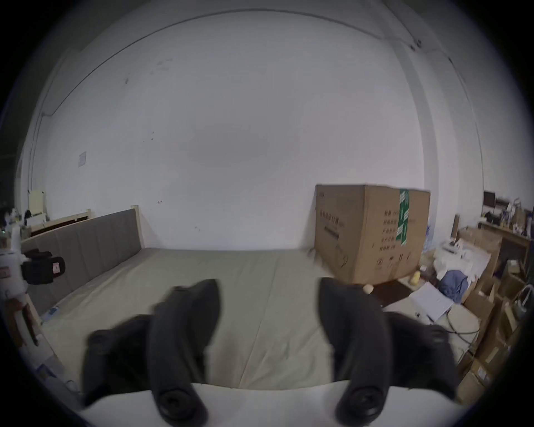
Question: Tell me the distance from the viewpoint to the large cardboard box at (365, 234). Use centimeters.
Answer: 58.5 centimeters.

